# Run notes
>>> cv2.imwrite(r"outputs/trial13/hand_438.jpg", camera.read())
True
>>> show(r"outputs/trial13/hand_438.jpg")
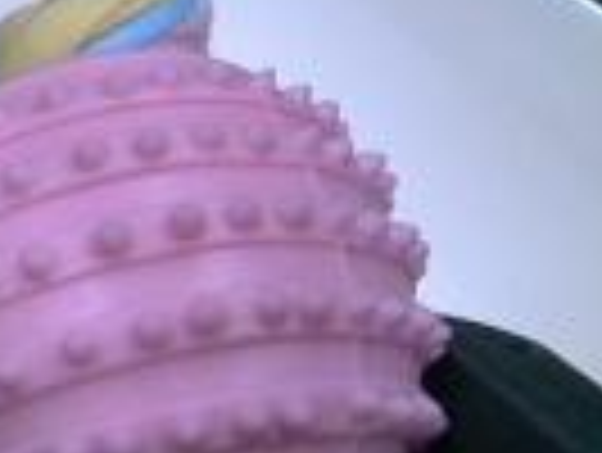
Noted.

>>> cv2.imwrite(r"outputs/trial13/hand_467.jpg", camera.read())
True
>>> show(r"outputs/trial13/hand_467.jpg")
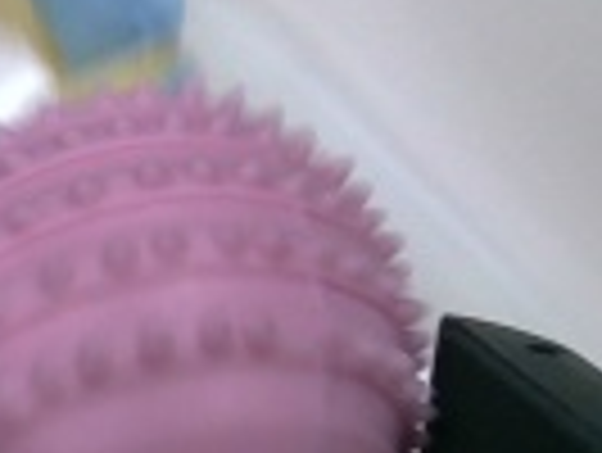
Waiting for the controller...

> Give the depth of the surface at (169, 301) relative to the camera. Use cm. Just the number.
8.0
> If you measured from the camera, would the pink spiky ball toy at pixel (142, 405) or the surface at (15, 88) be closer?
pink spiky ball toy at pixel (142, 405)
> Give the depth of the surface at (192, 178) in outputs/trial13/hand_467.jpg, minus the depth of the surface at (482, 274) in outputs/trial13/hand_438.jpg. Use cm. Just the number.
-23.1
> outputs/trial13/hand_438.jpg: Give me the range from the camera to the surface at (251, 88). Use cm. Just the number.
9.2
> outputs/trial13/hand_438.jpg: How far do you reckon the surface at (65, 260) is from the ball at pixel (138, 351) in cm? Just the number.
1.0
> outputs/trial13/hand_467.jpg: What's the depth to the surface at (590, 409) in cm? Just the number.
8.6
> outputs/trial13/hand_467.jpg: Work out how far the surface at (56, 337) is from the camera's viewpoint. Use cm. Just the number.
7.7
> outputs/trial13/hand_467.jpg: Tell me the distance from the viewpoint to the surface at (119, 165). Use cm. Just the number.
8.8
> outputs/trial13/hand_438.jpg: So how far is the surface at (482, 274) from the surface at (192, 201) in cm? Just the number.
24.6
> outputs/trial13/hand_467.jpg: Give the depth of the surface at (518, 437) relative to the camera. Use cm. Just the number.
9.0
